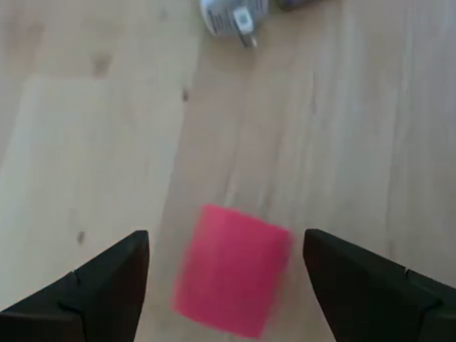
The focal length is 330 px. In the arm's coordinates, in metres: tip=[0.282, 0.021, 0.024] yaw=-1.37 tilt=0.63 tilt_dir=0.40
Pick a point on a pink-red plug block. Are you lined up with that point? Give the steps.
Pink-red plug block: pixel (238, 254)
Where the gripper would land if lowered straight down: (227, 244)
Gap right in the picture ≈ 0.004 m
Gap up in the picture ≈ -0.003 m
Picture right, in the arm's axes = (cos(yaw), sin(yaw)) = (cos(-1.37), sin(-1.37)) = (0.199, -0.980)
Picture up, in the arm's axes = (-sin(yaw), cos(yaw)) = (0.980, 0.199)
Move = gap right · picture right + gap up · picture up = 0.004 · (0.199, -0.980) + (-0.003) · (0.980, 0.199) = (-0.002, -0.005) m
Target = tip + move = (0.282, 0.021) + (-0.002, -0.005) = (0.280, 0.016) m
Distance to move = √((-0.002)² + (-0.005)²) = 0.005 m
Lined up (within 0.02 m)? 0.005 < 0.02, so yes
